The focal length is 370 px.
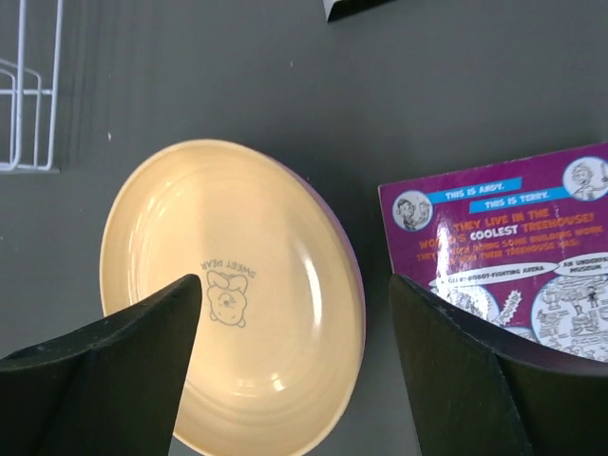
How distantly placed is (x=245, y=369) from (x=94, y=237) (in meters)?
0.183

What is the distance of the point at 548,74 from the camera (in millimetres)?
220

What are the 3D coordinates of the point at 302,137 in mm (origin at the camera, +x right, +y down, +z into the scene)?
(-1, -67, 264)

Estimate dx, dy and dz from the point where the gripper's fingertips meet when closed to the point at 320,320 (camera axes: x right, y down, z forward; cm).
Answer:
(1.3, 3.2, 6.7)

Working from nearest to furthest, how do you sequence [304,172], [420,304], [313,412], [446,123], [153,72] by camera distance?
[420,304]
[313,412]
[446,123]
[304,172]
[153,72]

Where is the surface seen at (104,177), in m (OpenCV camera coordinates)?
(-0.170, -0.046, 0.315)

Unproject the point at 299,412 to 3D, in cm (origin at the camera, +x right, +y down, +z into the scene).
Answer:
(-0.2, 10.6, 21.7)

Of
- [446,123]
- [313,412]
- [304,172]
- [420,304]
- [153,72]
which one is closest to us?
[420,304]

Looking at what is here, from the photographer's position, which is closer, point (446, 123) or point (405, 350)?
point (405, 350)

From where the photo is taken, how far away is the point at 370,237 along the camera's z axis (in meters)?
0.251

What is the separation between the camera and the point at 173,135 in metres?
0.295

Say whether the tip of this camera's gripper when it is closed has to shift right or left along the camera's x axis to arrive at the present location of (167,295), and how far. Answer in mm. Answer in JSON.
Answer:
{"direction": "left", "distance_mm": 38}

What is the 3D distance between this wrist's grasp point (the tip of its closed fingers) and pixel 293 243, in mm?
73

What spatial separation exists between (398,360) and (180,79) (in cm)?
26.5

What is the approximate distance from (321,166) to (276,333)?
11.6 centimetres

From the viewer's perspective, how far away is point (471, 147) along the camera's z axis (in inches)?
9.17

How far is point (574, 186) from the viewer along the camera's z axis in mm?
196

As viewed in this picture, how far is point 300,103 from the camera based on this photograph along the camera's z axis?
26.4 cm

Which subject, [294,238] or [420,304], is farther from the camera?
[294,238]

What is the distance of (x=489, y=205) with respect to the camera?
20.6 centimetres

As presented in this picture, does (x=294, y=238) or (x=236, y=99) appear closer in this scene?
(x=294, y=238)

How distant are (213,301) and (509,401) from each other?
0.206 meters

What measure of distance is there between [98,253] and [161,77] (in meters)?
0.157

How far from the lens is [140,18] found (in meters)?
0.302

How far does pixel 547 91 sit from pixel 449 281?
129mm

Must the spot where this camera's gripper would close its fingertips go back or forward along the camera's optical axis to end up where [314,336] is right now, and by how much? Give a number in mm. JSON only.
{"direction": "forward", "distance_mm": 70}

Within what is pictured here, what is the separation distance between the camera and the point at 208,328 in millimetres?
249
